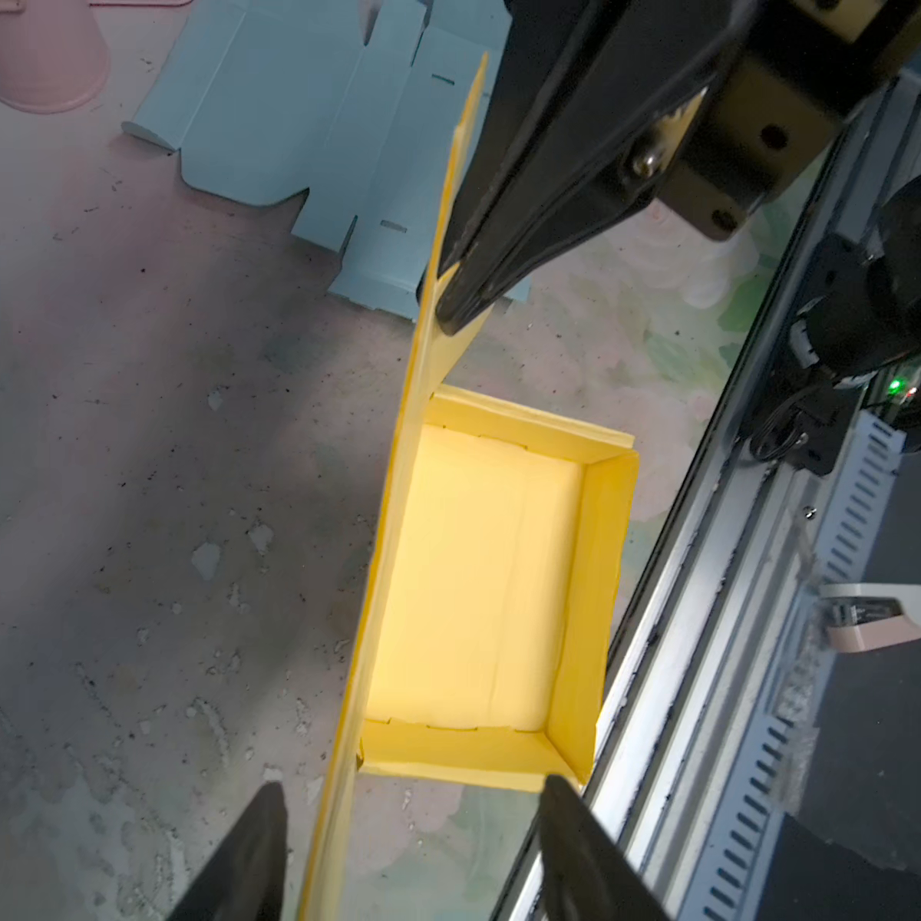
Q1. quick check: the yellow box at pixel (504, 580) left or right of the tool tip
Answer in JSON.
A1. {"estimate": "right"}

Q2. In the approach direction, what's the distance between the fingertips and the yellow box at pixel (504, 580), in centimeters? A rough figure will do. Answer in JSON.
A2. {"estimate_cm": 15}

